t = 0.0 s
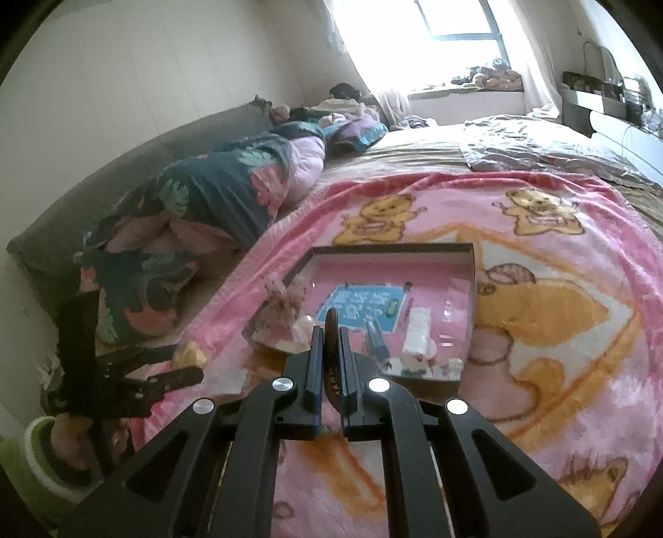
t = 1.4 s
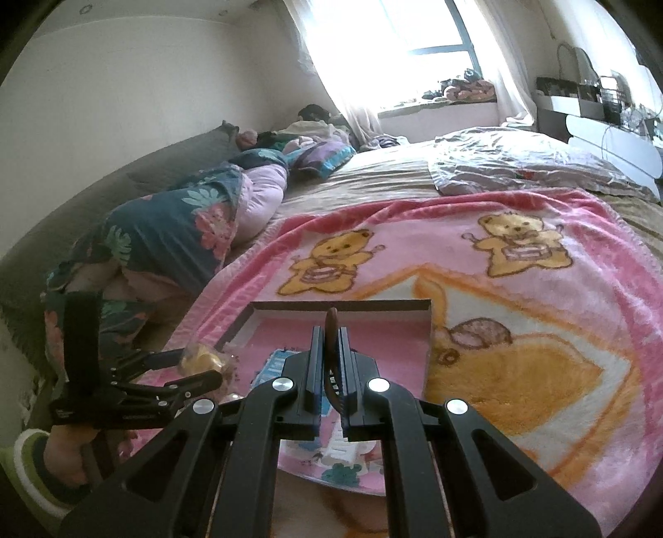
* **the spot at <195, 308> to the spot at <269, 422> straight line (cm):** 53.6
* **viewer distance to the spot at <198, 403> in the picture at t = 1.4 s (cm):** 6.4
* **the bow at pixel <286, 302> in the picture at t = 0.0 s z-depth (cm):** 38.8
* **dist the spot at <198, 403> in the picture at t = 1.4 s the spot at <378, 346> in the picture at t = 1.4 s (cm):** 26.6
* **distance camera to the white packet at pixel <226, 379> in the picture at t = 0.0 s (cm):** 31.2
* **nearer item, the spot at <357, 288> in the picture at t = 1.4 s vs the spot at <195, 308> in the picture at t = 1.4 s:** spot at <357, 288> in the picture at t = 1.4 s
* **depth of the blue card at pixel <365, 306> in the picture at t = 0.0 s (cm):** 36.3
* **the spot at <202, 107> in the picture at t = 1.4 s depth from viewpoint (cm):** 167.0
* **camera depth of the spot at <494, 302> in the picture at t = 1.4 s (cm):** 28.8
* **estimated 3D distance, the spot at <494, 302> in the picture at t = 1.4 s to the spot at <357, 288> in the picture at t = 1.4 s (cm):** 21.7
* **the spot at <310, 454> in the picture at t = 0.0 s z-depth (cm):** 21.1
